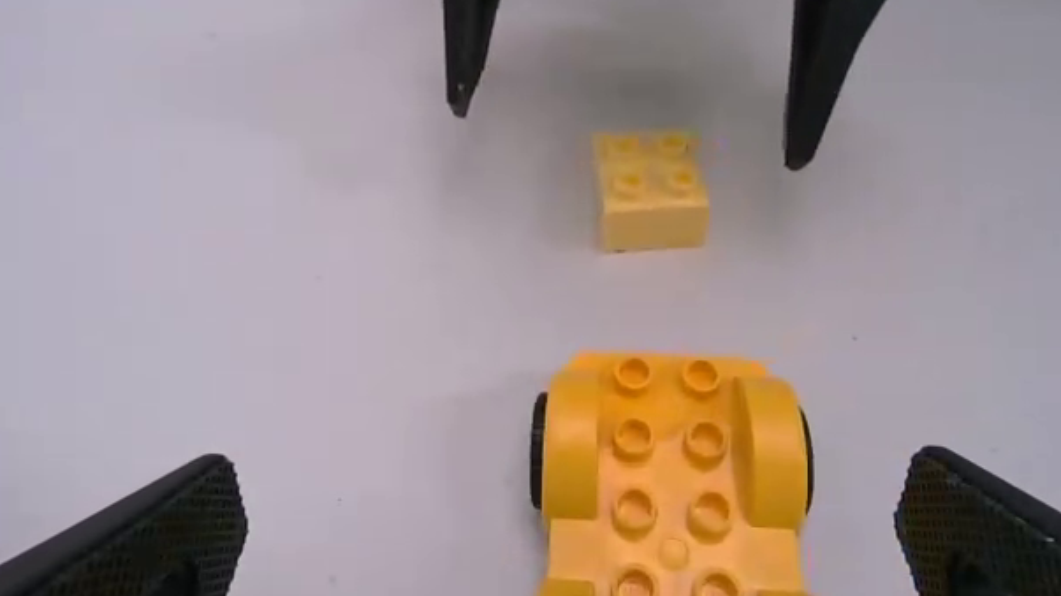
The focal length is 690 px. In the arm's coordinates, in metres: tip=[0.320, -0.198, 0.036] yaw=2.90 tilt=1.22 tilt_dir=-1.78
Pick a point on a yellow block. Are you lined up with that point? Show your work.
Yellow block: pixel (653, 194)
Where the gripper would land if lowered straight down: (592, 594)
Error right in the image ≈ 0.021 m
Error up in the image ≈ 0.112 m
Image right, in the arm's axes = (cos(yaw), sin(yaw)) = (cos(2.90), sin(2.90)) = (-0.971, 0.239)
Image up, in the arm's axes = (-sin(yaw), cos(yaw)) = (-0.239, -0.971)
Move = error right × image right + error up × image up = 0.021 × (-0.971, 0.239) + 0.112 × (-0.239, -0.971) = (-0.047, -0.104) m
Goal = tip + move = (0.320, -0.198) + (-0.047, -0.104) = (0.273, -0.302) m
Length of the move = √((-0.047)² + (-0.104)²) = 0.114 m
Lined up (within 0.02 m)? 0.114 ≥ 0.02, so no
